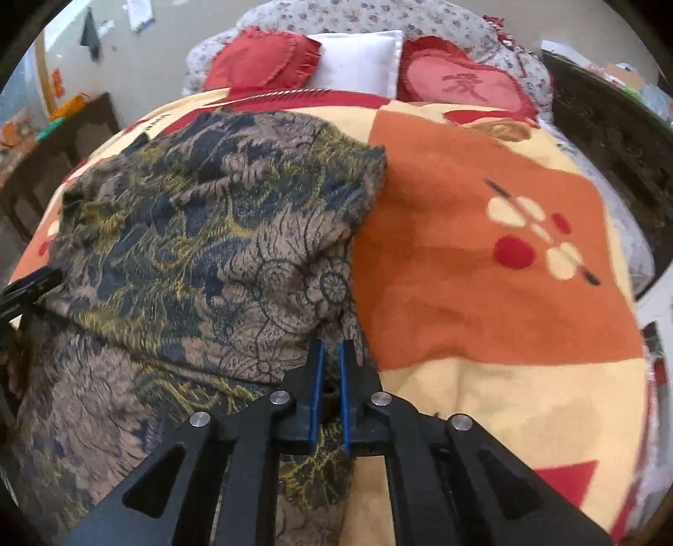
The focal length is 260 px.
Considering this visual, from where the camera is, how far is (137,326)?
134 millimetres

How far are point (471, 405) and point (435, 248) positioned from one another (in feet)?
0.36

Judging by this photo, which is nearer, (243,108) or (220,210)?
(220,210)

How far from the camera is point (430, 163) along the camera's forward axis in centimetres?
18.3

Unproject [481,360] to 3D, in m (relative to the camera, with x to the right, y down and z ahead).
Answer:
(0.095, 0.052, 0.147)

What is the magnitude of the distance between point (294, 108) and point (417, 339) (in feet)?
0.79

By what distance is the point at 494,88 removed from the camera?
0.44m

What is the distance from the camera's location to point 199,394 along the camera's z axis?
114 millimetres

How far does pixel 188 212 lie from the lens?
0.560 ft

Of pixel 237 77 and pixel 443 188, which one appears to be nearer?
pixel 443 188

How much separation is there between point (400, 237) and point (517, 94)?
711 mm

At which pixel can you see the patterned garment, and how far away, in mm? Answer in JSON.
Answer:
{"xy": [202, 234], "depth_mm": 160}

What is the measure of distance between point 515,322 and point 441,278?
0.07m

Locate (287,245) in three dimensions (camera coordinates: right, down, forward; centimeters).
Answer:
(-2.7, -2.0, 13.9)

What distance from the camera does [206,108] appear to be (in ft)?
1.00

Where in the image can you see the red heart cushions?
(261, 58)

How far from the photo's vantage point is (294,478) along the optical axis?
0.10 meters

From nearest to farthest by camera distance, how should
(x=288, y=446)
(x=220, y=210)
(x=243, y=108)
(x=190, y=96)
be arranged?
(x=288, y=446) < (x=220, y=210) < (x=243, y=108) < (x=190, y=96)

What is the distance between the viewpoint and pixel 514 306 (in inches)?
5.92
